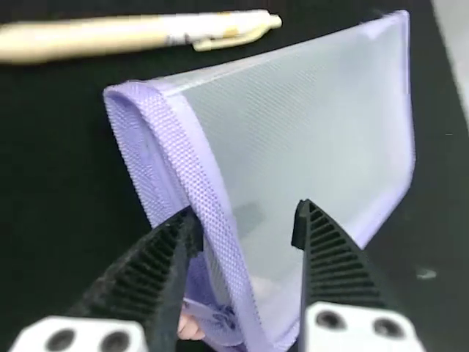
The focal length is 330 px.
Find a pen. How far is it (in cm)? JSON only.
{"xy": [26, 42], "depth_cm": 12.3}
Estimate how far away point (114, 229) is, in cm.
14.3
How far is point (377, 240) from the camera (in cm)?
25.5
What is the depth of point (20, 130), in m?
0.125
